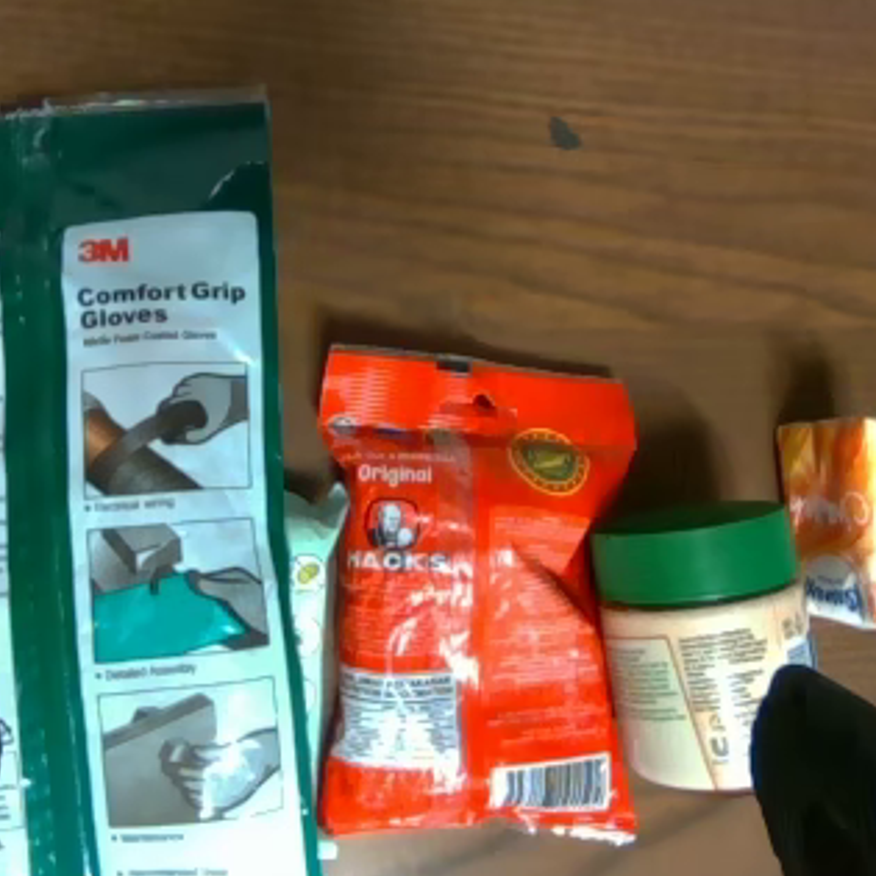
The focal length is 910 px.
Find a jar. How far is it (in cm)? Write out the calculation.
Position in the image: (699, 588)
Edges: (611, 663), (806, 635)
Size in pixels = sqrt((806 - 611)^2 + (663 - 635)^2) = 197 px
Physical size ≈ 6.1 cm
Depth = focal length * physical size / size in pixels = 910 * 6.1 / 197 = 28.2 cm
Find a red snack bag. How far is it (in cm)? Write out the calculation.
Position in the image: (482, 449)
Edges: (478, 362), (478, 821)
Size in pixels = 821 - 362 = 459 px
Physical size ≈ 15.2 cm
Depth = focal length * physical size / size in pixels = 910 * 15.2 / 459 = 30.1 cm
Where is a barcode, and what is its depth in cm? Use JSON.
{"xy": [568, 782], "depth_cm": 29.8}
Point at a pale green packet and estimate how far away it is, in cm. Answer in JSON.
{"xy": [315, 521], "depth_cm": 29.1}
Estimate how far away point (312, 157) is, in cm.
32.9
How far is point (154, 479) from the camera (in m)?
0.267
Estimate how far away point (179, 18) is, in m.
0.324
